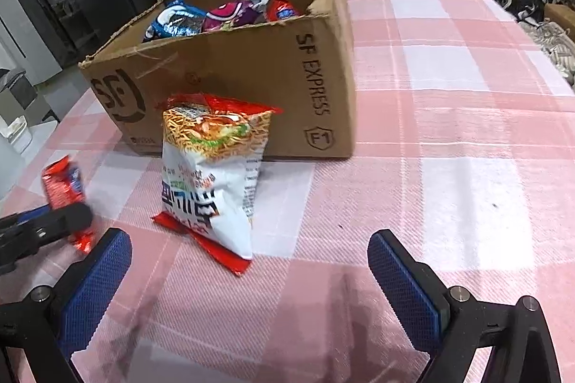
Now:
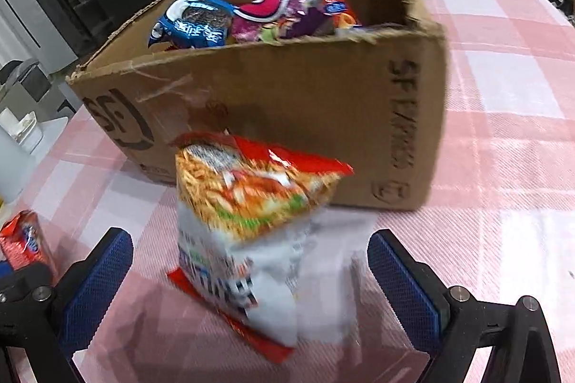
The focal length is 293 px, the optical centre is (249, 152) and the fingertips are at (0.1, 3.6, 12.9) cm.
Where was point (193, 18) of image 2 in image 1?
[178, 23]
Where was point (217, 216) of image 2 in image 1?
[190, 142]
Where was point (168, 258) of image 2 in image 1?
[153, 208]
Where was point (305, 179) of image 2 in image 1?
[249, 116]
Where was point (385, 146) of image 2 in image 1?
[307, 98]
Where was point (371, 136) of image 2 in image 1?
[295, 90]
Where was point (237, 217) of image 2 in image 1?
[203, 141]
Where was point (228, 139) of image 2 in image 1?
[200, 99]
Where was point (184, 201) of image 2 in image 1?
[168, 141]
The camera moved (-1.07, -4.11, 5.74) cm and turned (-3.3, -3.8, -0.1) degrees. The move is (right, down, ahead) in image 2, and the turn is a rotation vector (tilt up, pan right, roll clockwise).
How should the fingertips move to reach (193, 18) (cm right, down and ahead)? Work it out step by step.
Match in image 1: (178, 23)
Lens distortion: too large to triangulate
Depth by eye ≈ 20.2 cm
Right of the camera ≈ -4.3 cm
Down from the camera ≈ -10.1 cm
Offset = (right, down, depth) − fingertips = (-4.3, -10.1, 20.2) − (0.1, 3.6, 12.9) = (-4.4, -13.7, 7.3) cm
Would the fingertips close on that exact spot? no
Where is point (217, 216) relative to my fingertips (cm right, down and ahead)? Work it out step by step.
Match in image 1: (190, 142)
Lens distortion: small
Corrected for the turn = (190, 142) rotated by (3.3, 3.8, 0.1) degrees = (210, 125)
Disparity in y = 125 − 216 = -91 px
Pixels from centre = 125 − 152 = -27 px
Depth = (focal length × move down − pixels from centre × move ahead) / disparity = (293 × (-4.11) − (-27) × 5.74) / (-91) = (-1204.23 − (-154.98)) / (-91) = -1049.25 / (-91) = 11.5 cm
Right of the camera = (x − centre x) × depth / focal length = (217 − 249) × 11.5 / 293 = -1.3 cm
Down from the camera = (y − centre y) × depth / focal length = (216 − 152) × 11.5 / 293 = 2.5 cm
Offset = (right, down, depth) − fingertips = (-1.3, 2.5, 11.5) − (0.1, 3.6, 12.9) = (-1.4, -1.1, -1.4) cm
Would the fingertips close on that exact spot? maybe
